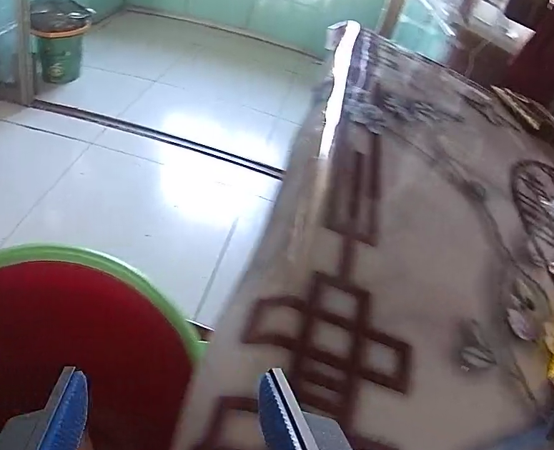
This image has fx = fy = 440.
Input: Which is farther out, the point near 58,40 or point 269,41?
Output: point 269,41
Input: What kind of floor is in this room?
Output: Shiny, light-coloured tiles
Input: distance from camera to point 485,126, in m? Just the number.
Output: 0.61
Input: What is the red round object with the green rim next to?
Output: It is next to the table with the patterned cover.
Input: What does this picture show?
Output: A gripper's two blue-and-grey fingers reach in near a table with a patterned cover, with a red round object with a green rim beside it and a green bin in the background on a tiled floor.
